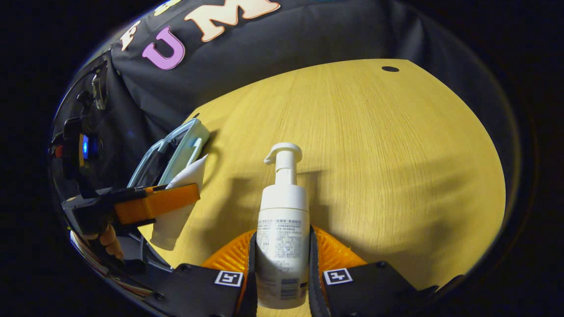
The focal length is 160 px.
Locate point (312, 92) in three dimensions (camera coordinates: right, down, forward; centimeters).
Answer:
(7.9, -19.8, 37.7)

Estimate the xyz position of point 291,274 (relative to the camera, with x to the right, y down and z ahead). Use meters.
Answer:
(0.007, 0.093, 0.084)

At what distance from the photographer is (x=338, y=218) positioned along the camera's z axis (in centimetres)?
16.9

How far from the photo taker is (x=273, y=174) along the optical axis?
0.838 ft

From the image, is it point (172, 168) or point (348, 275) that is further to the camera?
point (172, 168)

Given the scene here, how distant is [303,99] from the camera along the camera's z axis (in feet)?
1.218

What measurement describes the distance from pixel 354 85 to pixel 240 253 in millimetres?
427

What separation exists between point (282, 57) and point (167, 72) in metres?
0.653

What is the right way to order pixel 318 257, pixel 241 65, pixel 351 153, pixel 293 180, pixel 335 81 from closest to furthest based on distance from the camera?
pixel 318 257
pixel 293 180
pixel 351 153
pixel 335 81
pixel 241 65

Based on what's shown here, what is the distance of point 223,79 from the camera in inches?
25.27

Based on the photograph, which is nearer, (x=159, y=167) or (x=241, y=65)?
(x=159, y=167)

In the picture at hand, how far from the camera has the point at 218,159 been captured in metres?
0.356

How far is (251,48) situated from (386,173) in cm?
67.6

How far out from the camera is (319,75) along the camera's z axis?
1.436ft

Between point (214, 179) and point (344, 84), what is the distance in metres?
0.412

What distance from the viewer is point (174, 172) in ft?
0.977

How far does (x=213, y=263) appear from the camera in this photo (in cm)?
7.3

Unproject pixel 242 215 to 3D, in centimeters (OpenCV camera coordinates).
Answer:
(-6.2, 10.1, 22.6)

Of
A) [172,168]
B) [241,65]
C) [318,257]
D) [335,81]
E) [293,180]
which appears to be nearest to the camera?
[318,257]

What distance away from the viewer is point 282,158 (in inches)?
6.22

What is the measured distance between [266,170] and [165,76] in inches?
36.33

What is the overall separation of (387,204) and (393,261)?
8.2 centimetres

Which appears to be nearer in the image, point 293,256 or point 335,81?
point 293,256
